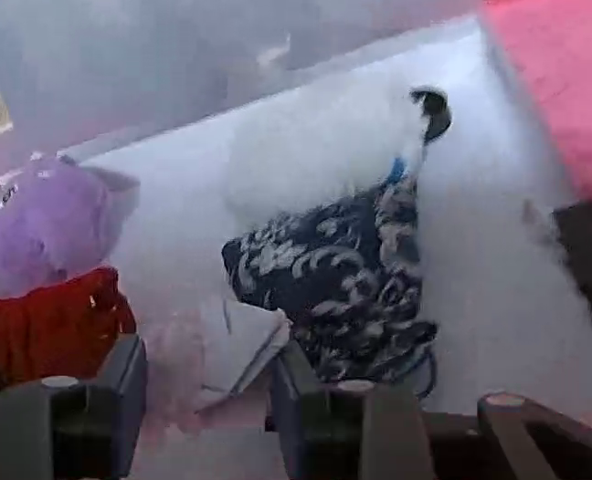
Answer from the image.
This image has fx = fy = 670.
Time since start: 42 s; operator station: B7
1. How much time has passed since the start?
42 s
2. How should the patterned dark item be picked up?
Pinch a fold of it gently between the fingers and lift slowly, since it looks soft and floppy.
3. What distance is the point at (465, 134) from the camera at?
29.3cm
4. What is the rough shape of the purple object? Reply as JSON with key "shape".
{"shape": "rounded"}
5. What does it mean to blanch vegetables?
Boil briefly, then cool in ice water
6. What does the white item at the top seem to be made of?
It seems to be made of a soft, fluffy material like faux fur or plush.
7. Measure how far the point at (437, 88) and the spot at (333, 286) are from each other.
14.4cm
